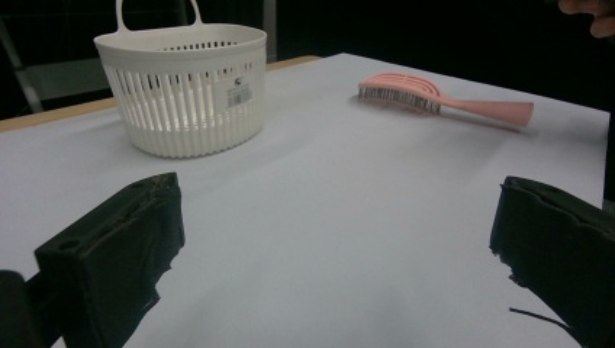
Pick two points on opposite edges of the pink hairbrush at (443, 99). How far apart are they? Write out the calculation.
Physical size ≈ 21.7 cm
Edges: (362, 82), (530, 118)
Apparent size = √((530 - 362)² + (118 - 82)²) = 172 px
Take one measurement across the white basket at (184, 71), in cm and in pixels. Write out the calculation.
Physical size ≈ 13.8 cm
Edges: (108, 79), (263, 79)
Apparent size = 263 - 108 = 155 px
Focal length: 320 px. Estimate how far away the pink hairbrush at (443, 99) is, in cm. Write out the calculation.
Depth = focal length × physical size / apparent size = 320 × 21.7 / 172 = 40.4 cm
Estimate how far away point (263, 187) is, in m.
0.272
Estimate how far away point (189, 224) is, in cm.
23.0
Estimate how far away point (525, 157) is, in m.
0.343
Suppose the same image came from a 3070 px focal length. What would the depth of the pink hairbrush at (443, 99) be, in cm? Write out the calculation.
Depth = focal length × physical size / apparent size = 3070 × 21.7 / 172 = 387.3 cm
